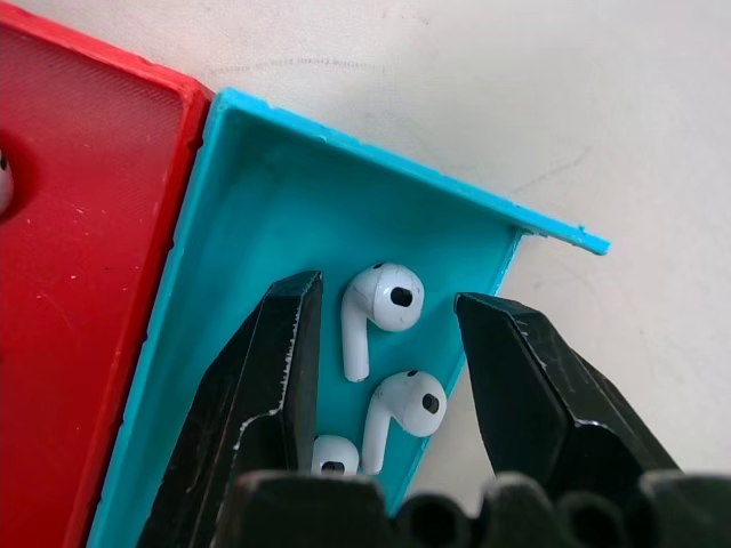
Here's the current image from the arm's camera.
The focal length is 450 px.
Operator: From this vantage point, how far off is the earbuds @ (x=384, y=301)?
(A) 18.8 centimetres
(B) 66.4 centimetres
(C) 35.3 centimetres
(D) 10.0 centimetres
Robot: (D) 10.0 centimetres
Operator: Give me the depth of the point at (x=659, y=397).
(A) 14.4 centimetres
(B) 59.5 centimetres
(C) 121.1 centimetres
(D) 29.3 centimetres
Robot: (A) 14.4 centimetres
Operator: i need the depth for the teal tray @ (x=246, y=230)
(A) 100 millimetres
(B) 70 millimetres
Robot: (A) 100 millimetres
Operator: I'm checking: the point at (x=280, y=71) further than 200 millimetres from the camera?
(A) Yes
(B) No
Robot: (B) No
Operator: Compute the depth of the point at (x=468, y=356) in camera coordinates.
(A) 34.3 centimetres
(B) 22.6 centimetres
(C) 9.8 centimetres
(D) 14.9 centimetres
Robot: (C) 9.8 centimetres
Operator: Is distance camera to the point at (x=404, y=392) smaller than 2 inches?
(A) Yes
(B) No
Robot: (B) No
